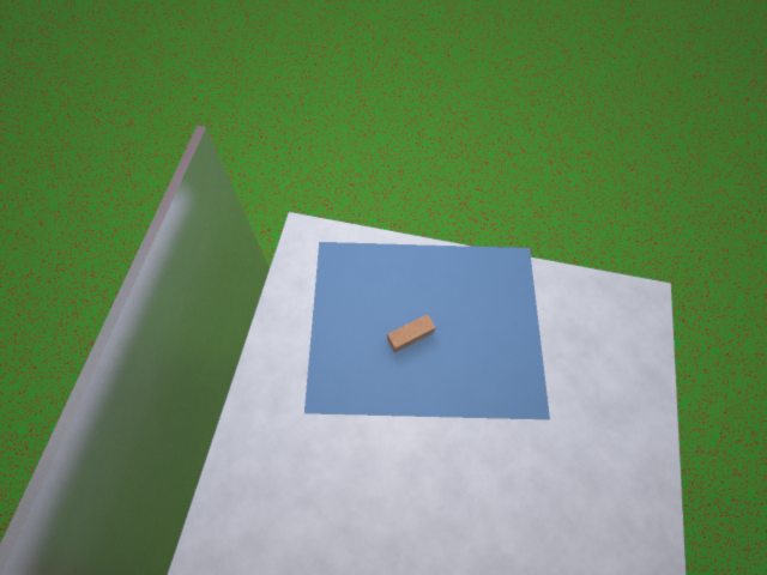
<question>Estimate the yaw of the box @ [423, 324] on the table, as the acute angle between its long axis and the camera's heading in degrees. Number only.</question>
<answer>59</answer>
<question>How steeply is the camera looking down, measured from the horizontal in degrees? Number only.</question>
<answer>66</answer>
